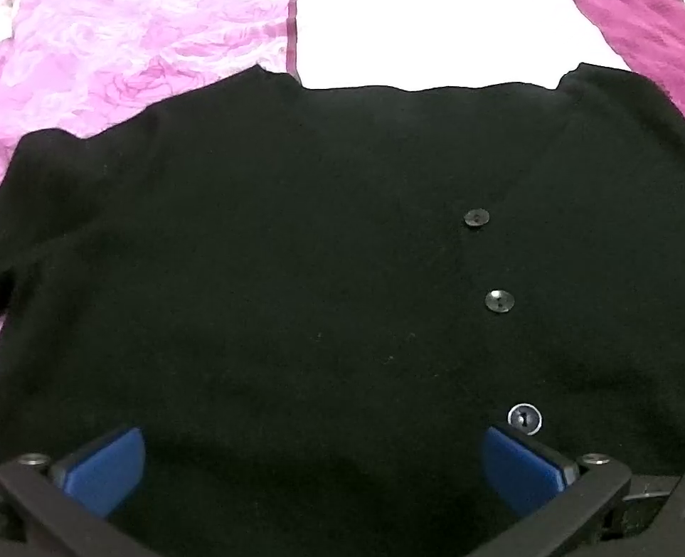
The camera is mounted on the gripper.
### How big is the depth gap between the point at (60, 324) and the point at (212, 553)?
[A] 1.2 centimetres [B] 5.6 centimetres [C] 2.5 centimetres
[B]

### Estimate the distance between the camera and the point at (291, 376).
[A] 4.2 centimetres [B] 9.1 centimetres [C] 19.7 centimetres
[C]

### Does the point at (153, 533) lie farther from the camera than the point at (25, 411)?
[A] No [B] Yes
[A]

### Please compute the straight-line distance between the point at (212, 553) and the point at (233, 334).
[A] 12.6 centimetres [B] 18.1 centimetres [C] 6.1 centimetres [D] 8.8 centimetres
[D]

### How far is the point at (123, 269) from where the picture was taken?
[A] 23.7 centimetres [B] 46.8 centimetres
[A]

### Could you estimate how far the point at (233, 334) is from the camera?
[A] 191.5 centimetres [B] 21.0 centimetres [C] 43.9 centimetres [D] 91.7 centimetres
[B]

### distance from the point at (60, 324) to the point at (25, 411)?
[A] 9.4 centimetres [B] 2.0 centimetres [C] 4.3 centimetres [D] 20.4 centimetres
[C]

